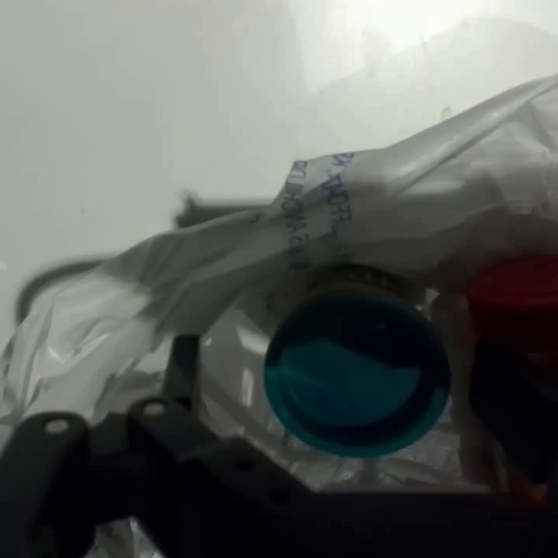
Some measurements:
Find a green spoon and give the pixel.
I can't tell, because I don't see any green spoon.
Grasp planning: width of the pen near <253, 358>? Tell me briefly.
This image doesn't seem to have a pen in it.
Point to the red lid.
<552, 302>
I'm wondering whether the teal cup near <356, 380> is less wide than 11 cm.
yes
